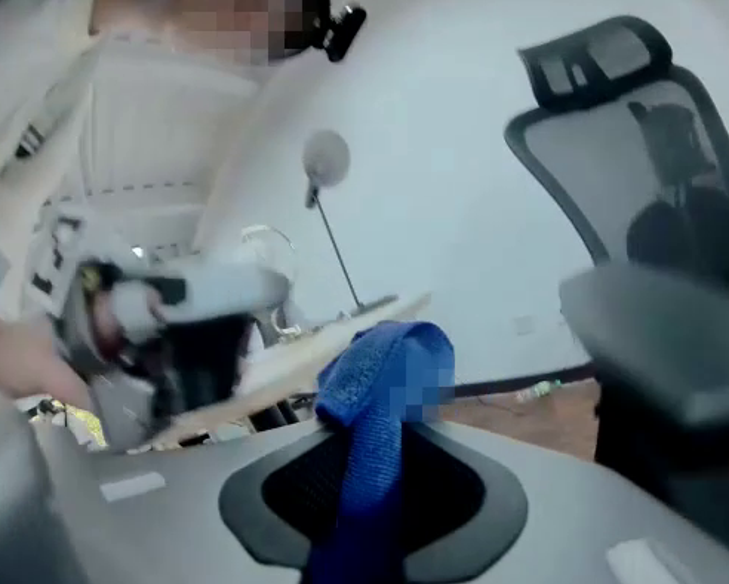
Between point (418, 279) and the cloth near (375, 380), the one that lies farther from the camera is point (418, 279).
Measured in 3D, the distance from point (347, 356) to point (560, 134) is 20 inches.
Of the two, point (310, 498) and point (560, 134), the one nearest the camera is point (310, 498).
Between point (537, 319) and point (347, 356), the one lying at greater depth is point (537, 319).
